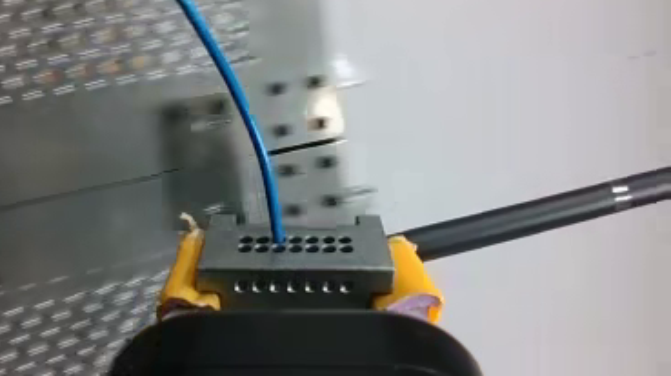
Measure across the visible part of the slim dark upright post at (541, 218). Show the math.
True span ≈ 2.8 cm
Endpoints: (537, 199), (545, 231)
Apparent span = √((545 − 537)² + (231 − 199)²) = 33 px
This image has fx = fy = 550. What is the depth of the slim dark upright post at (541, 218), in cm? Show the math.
Depth = focal length × true span / apparent span = 550 × 2.8 / 33 = 46.7 cm
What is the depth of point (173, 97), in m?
0.381
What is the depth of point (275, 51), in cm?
39.2
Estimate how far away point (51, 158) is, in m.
0.370
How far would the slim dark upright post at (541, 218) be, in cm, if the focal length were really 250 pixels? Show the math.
Depth = focal length × true span / apparent span = 250 × 2.8 / 33 = 21.2 cm
